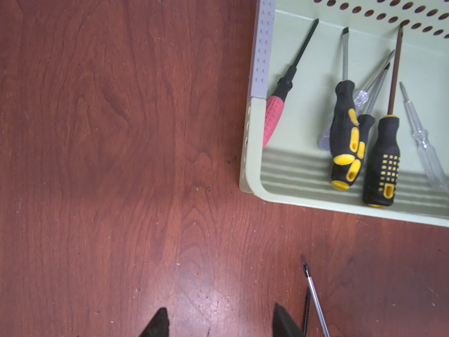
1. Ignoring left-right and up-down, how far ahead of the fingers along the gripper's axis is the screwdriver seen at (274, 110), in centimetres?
about 16.2 centimetres
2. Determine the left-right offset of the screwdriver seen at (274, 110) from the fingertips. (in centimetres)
5.1 centimetres to the right
